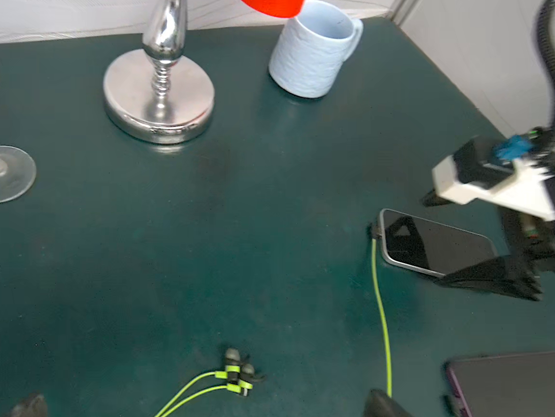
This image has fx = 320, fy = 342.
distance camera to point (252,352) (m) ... 0.298
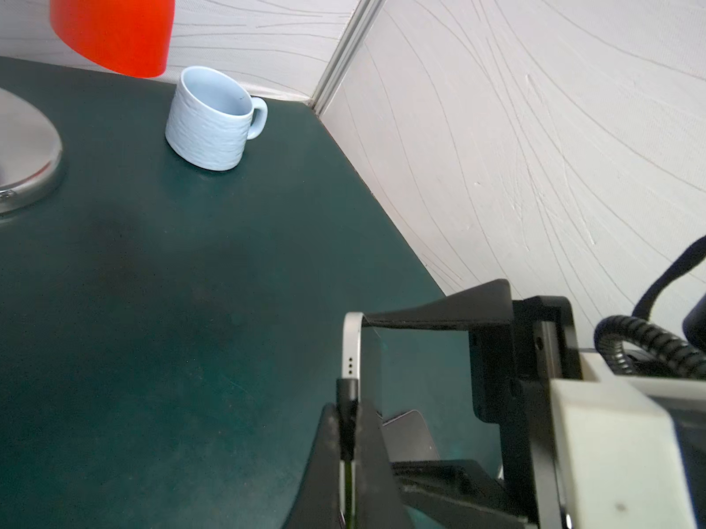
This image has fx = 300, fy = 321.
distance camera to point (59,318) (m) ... 0.236
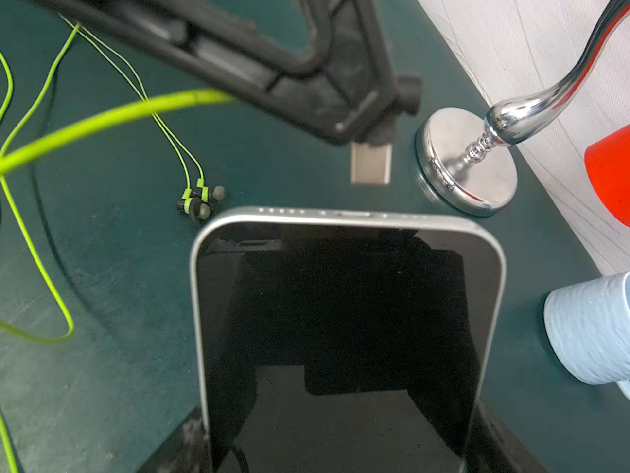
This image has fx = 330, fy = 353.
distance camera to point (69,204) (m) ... 0.259
